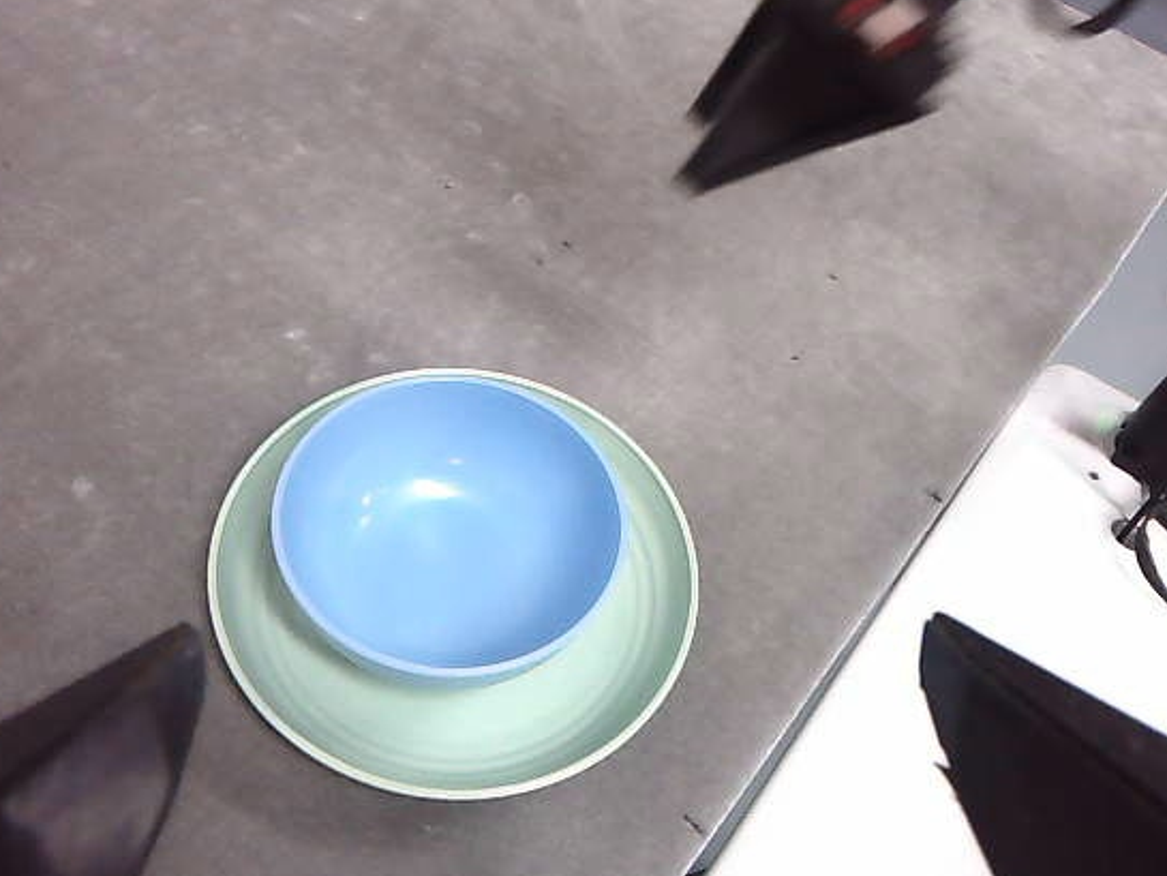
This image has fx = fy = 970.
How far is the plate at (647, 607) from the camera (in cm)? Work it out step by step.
Physical span ≈ 18.2 cm
Edges: (451, 369), (451, 799)
Span in the image = 799 - 369 = 430 px
Distance = focal length · physical span / span in the image = 970 · 18.2 / 430 = 41.1 cm
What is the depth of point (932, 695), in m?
0.118
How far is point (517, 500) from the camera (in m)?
0.445
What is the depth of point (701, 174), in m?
0.360
